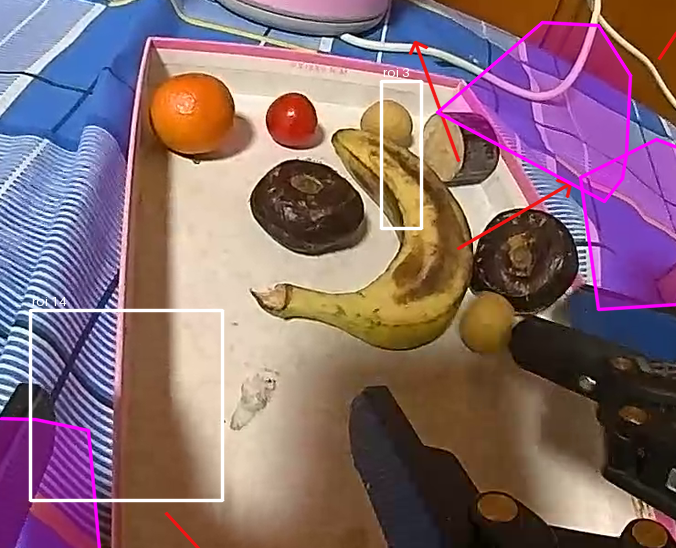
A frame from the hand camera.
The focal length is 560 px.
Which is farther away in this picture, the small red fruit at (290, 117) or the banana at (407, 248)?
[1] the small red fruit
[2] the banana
[1] the small red fruit
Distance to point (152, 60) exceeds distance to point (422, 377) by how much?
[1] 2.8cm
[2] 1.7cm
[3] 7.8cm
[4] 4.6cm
[4] 4.6cm
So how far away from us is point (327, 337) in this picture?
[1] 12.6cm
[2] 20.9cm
[2] 20.9cm
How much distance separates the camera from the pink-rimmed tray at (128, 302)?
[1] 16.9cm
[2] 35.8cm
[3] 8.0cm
[1] 16.9cm
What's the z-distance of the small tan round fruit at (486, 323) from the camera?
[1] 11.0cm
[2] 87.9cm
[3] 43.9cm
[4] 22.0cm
[4] 22.0cm
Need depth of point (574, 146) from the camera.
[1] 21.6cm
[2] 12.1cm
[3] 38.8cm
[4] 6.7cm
[3] 38.8cm
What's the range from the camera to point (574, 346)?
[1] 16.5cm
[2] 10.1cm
[1] 16.5cm
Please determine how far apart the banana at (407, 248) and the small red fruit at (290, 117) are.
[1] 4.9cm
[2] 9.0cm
[2] 9.0cm
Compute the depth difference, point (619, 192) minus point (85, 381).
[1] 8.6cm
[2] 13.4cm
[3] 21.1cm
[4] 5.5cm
[3] 21.1cm
